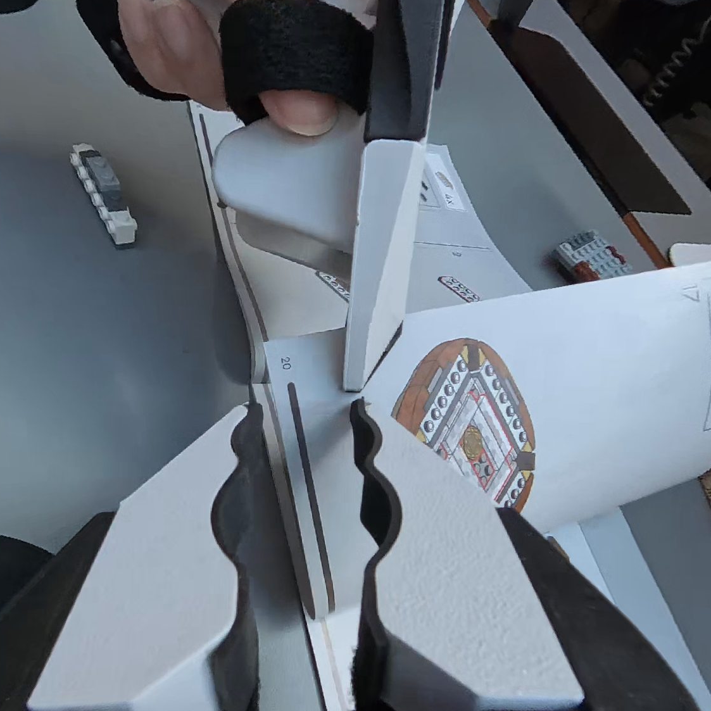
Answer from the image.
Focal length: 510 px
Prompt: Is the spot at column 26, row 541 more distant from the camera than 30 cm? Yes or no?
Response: no

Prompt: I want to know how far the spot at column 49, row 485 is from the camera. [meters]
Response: 0.154 m

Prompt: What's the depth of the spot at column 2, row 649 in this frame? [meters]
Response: 0.059 m

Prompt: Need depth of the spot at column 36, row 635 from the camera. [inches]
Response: 2.4 in

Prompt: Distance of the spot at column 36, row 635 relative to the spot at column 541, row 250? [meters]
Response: 0.364 m

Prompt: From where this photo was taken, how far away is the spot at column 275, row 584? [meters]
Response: 0.165 m

